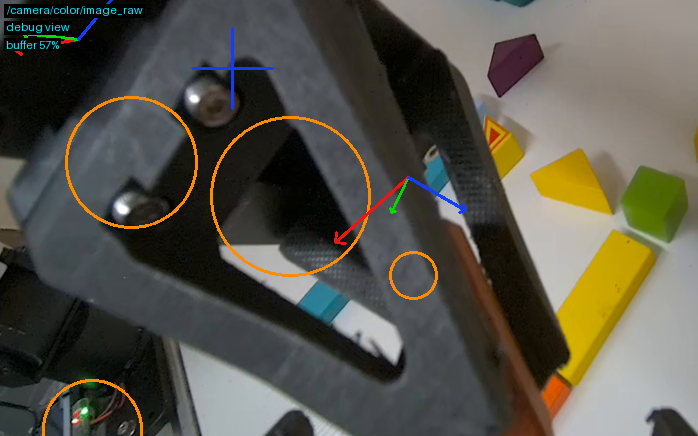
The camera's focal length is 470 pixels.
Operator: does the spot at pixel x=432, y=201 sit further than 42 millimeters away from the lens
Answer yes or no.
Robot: yes
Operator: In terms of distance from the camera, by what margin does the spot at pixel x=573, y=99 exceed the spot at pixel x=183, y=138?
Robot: approximately 281 millimeters
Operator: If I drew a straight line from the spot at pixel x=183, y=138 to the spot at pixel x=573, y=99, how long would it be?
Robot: approximately 363 millimeters
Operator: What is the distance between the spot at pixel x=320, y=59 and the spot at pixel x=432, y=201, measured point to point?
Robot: approximately 26 millimeters
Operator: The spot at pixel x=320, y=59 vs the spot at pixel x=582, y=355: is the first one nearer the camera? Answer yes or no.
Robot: yes
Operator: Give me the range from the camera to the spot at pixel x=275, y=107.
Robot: approximately 86 millimeters
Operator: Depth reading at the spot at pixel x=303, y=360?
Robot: approximately 80 millimeters
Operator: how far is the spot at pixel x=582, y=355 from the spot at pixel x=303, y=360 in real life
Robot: approximately 239 millimeters
